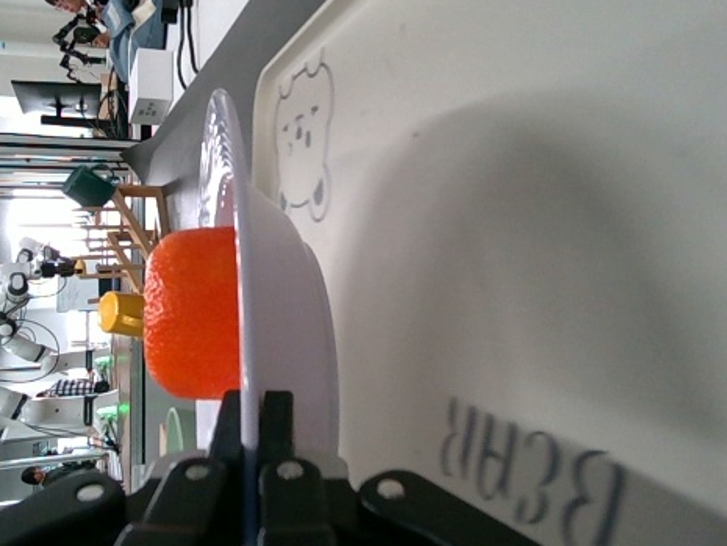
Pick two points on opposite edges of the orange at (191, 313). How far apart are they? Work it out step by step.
True size ≈ 5.4 cm
Opposite edges: (191, 230), (191, 398)
Size in pixels = 398 - 230 = 168 px
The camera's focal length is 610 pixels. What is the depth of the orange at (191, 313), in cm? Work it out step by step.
Depth = focal length · true size / size in pixels = 610 · 5.4 / 168 = 19.6 cm
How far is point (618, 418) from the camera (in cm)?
14.3
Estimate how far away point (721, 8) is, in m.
0.12
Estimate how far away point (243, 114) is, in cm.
53.2
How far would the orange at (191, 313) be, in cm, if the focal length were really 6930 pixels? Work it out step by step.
Depth = focal length · true size / size in pixels = 6930 · 5.4 / 168 = 222.8 cm
